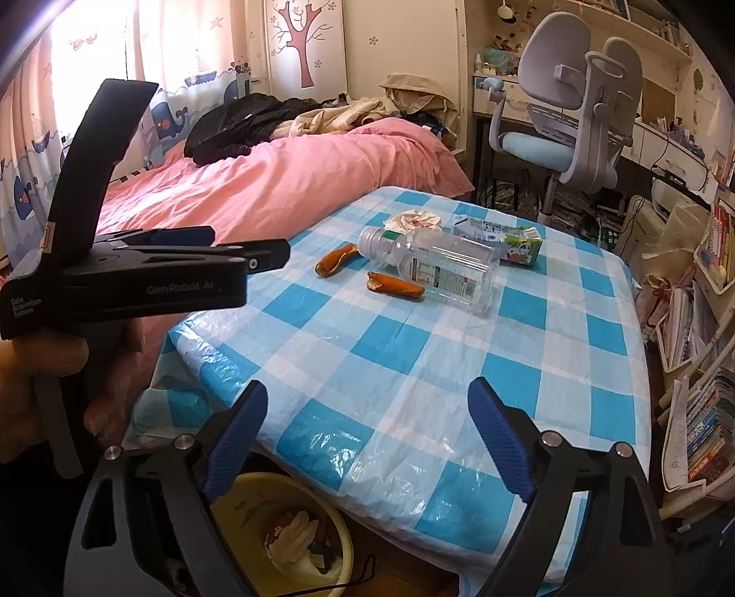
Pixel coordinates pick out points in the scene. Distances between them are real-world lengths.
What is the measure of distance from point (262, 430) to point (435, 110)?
1.273 meters

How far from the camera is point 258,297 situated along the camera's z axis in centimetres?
30.8

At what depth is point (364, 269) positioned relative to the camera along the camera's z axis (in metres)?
0.343

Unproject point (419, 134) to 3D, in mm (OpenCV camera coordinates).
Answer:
(161, -537, 742)

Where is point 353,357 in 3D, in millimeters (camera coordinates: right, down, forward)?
(-12, 42, 243)

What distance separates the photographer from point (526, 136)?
1.984 ft

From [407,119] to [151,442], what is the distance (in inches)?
52.04

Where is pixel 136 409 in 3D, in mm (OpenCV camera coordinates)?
(-291, 127, 250)

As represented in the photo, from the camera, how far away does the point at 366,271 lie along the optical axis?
33.9 centimetres

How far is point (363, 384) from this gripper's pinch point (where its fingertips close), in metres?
0.095

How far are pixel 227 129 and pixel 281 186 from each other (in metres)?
0.707

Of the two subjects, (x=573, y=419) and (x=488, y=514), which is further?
(x=573, y=419)

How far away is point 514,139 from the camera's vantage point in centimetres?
64.1

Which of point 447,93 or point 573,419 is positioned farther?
point 447,93

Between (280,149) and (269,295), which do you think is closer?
(269,295)

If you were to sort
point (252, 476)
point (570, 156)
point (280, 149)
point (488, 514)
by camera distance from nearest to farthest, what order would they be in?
point (488, 514)
point (252, 476)
point (570, 156)
point (280, 149)

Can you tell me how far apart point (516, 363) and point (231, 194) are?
0.518 m

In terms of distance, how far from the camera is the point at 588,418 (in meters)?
0.172

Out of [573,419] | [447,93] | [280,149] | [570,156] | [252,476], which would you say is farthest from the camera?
[447,93]

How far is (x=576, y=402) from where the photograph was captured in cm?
18.6

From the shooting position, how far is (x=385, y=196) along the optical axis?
51.1 cm

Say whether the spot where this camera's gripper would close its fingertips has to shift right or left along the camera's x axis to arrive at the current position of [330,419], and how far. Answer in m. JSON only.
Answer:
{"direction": "left", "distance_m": 0.028}

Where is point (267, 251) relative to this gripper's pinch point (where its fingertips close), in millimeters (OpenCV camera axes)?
(-54, -67, 13)

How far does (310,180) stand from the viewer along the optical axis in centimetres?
47.6

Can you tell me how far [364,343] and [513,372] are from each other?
0.137 m

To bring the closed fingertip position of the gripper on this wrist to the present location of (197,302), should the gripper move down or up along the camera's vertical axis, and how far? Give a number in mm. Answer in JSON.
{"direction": "up", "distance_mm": 39}

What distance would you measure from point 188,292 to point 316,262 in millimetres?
270
